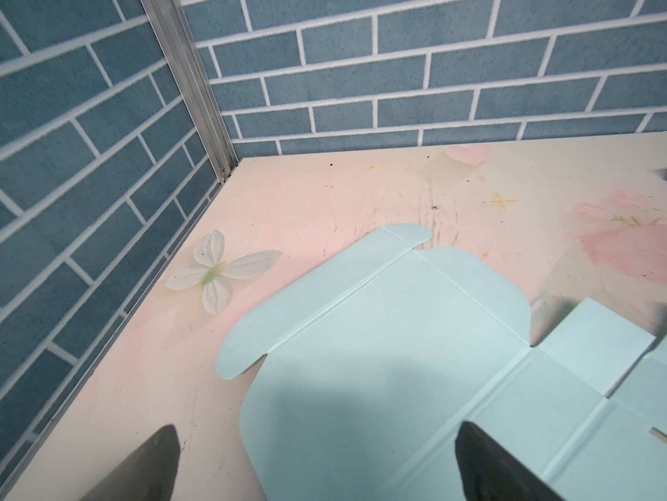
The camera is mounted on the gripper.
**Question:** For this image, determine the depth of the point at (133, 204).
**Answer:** Approximately 32.4 centimetres

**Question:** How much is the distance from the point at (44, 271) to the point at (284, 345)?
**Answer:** Approximately 22.8 centimetres

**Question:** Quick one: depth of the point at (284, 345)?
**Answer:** Approximately 21.0 centimetres

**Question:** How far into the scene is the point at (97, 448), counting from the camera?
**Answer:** Approximately 17.2 centimetres

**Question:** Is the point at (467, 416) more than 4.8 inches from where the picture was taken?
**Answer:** Yep

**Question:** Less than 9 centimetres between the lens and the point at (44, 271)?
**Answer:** Nope

